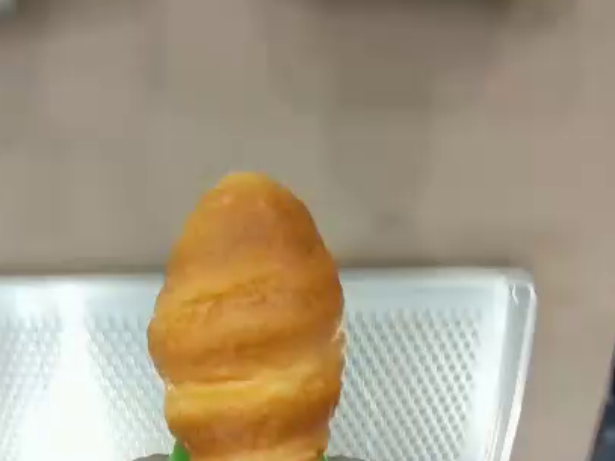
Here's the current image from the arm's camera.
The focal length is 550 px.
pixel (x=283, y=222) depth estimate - 0.106 m
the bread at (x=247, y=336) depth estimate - 0.098 m
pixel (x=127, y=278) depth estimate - 0.282 m
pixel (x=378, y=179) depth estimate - 0.293 m
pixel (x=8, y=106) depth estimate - 0.262 m
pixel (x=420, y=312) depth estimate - 0.308 m
